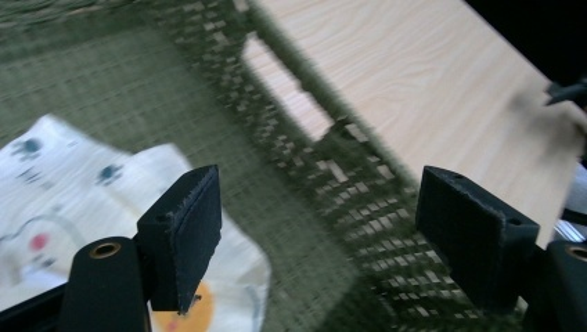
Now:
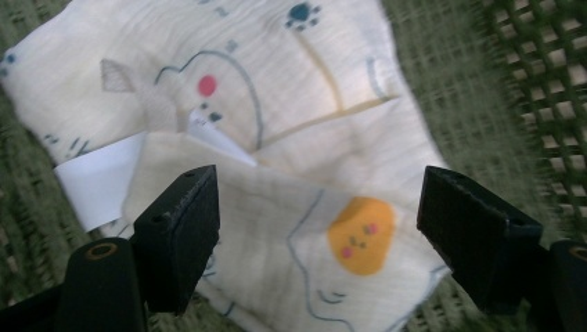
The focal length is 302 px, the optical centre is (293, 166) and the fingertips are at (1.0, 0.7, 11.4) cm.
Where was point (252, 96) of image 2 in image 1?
[75, 239]
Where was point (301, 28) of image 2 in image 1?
[108, 183]
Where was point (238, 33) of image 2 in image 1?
[62, 198]
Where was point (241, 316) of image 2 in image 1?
out of view
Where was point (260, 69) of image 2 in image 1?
[82, 218]
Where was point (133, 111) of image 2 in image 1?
out of view
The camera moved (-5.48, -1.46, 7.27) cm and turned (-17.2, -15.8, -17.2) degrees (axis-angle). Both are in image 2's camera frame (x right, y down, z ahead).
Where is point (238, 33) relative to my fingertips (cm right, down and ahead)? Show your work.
In image 1: (62, 198)
Lens distortion: small
Without the rotation = (62, 198) rotated by (17.2, 15.8, 17.2) degrees = (180, 58)
Disparity in x = 180 - 238 = -58 px
Pixels from centre = 180 - 293 = -113 px
Depth = (focal length * move right - pixels from centre * move ahead) / disparity = (302 * (-5.48) - (-113) * 7.27) / (-58) = (-1654.96 - (-821.51)) / (-58) = -833.45 / (-58) = 14.4 cm
Right of the camera = (x - centre x) * depth / focal length = (238 - 293) * 14.4 / 302 = -2.6 cm
Down from the camera = (y - centre y) * depth / focal length = (33 - 166) * 14.4 / 302 = -6.3 cm
Offset = (right, down, depth) - fingertips = (-2.6, -6.3, 14.4) - (1.0, 0.7, 11.4) = (-3.6, -7.0, 3.0) cm
Between the fingers? no
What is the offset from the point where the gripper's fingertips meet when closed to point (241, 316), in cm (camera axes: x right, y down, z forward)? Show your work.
In image 1: out of view, so can't triangulate
Estimated depth: about 14.5 cm
Right of the camera = (x - centre x) * depth / focal length = (241 - 293) * 14.5 / 302 = -2.5 cm
Down from the camera = (y - centre y) * depth / focal length = (316 - 166) * 14.5 / 302 = 7.2 cm
Offset = (right, down, depth) - fingertips = (-2.5, 7.2, 14.5) - (1.0, 0.7, 11.4) = (-3.5, 6.5, 3.1) cm
Between the fingers? no
